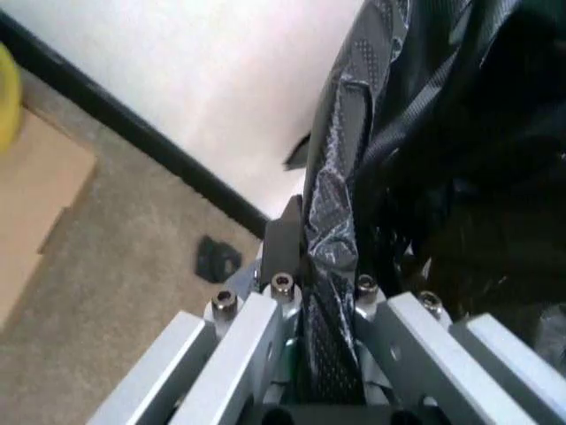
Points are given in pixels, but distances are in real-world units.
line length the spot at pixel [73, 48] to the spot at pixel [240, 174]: 27 centimetres
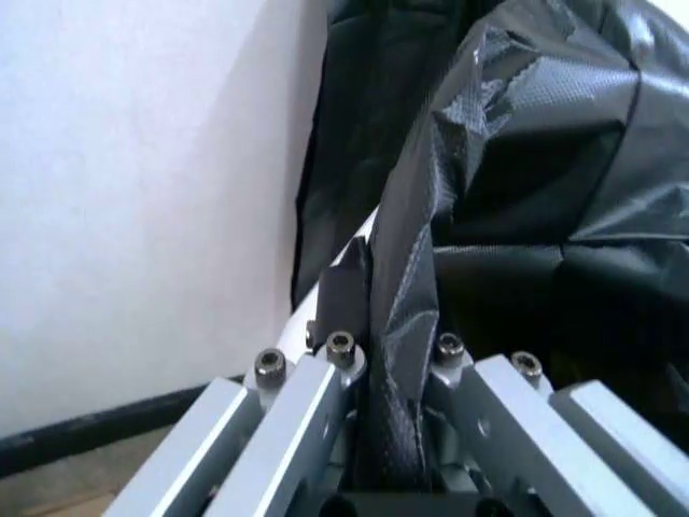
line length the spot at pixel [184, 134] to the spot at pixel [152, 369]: 24 centimetres
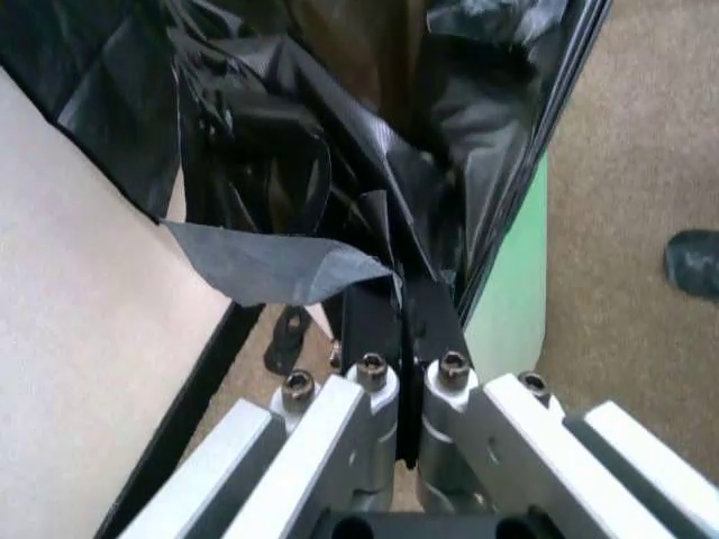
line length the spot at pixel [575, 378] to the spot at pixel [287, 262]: 34 centimetres
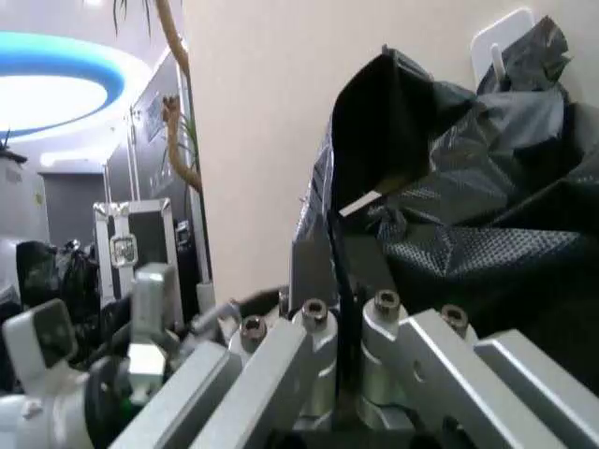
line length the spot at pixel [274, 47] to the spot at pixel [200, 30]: 27 centimetres
